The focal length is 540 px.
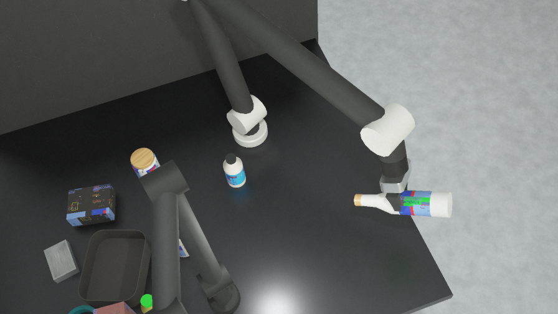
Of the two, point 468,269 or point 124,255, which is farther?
point 468,269

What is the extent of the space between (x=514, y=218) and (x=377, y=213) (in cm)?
126.2

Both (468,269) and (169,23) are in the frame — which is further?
(468,269)

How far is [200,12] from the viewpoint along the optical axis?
4.340 feet

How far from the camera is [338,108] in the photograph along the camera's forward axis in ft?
3.992

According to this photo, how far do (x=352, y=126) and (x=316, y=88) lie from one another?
507mm

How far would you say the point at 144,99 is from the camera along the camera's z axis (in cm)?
181.8

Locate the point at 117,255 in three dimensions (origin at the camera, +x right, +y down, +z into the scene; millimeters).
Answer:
(-456, 277, 1519)

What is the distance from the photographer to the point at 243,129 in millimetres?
1600

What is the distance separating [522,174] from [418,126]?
55.2cm

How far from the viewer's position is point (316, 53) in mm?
1873

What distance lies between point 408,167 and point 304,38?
813 mm

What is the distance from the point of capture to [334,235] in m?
1.505

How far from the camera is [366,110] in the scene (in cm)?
118.4

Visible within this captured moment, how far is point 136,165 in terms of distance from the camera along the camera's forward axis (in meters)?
1.530

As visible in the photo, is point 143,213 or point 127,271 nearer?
point 127,271

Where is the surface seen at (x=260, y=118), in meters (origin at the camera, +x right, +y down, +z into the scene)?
(-0.055, -0.115, 1.619)
